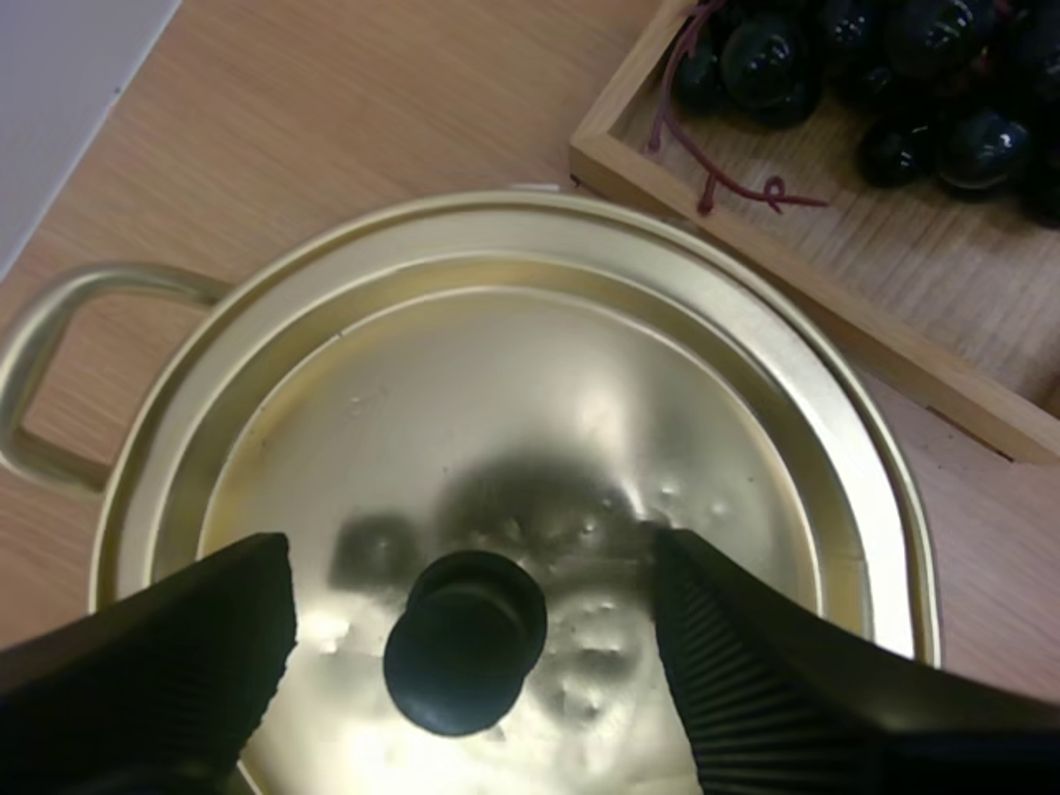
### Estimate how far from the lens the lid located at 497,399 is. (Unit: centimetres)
13.4

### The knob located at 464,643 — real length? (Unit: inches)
1.3

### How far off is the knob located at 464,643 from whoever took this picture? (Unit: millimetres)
103

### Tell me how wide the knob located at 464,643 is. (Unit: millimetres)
23

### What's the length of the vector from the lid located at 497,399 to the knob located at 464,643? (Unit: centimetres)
5.0

